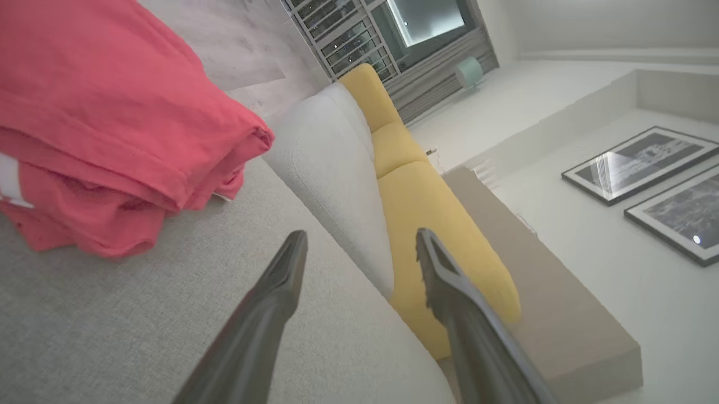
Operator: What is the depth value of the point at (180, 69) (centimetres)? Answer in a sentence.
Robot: The distance from the camera to the point at (180, 69) is 20.4 cm.
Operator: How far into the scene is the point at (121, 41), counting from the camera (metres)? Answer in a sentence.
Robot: The point at (121, 41) appears at a camera distance of 0.173 m.
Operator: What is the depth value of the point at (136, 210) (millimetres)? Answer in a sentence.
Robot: The estimated depth of the point at (136, 210) from the camera is 172 mm.
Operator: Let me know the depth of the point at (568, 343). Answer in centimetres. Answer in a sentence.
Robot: The camera is separated from the point at (568, 343) by 82.8 cm.
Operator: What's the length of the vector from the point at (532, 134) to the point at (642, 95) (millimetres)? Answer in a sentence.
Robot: The distance separating the point at (532, 134) and the point at (642, 95) is roughly 756 mm.
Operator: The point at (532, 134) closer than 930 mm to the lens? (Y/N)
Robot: N
